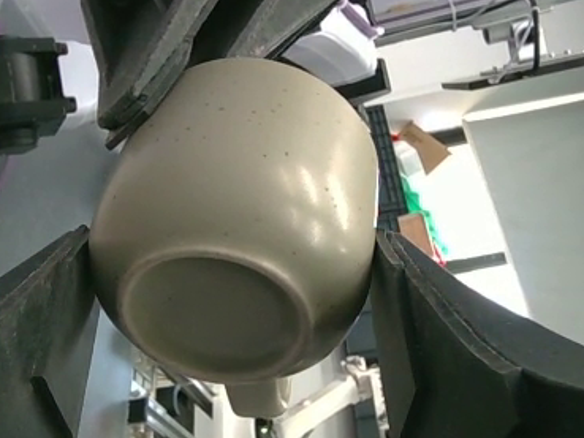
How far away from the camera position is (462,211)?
3.003 meters

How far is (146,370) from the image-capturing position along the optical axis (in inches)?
34.99

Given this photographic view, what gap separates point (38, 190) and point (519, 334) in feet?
2.267

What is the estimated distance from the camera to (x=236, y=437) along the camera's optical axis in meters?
1.059

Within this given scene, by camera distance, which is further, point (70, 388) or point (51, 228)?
point (51, 228)

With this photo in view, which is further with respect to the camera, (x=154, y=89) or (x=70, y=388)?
(x=154, y=89)

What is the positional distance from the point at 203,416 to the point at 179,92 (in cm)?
100.9

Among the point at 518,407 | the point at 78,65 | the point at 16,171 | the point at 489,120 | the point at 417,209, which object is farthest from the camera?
the point at 489,120

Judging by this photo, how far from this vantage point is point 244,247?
0.113 m

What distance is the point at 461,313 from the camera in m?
0.095

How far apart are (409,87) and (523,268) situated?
100.9cm

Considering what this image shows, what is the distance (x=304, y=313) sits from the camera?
12.1 cm

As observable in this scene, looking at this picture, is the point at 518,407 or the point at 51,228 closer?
the point at 518,407

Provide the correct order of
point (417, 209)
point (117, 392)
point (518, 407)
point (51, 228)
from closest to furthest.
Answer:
1. point (518, 407)
2. point (51, 228)
3. point (117, 392)
4. point (417, 209)

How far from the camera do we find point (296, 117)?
0.132 metres

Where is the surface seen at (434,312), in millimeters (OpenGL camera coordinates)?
(22, -14, -97)

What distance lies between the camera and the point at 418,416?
4.21 inches

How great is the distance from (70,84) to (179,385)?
2.033ft

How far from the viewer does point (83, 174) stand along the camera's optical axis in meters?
0.812

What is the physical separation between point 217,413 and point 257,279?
1.019 m

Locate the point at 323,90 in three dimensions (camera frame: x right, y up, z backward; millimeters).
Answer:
(7, 30, -145)

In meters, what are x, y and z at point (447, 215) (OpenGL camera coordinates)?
(0.738, 0.019, -3.009)
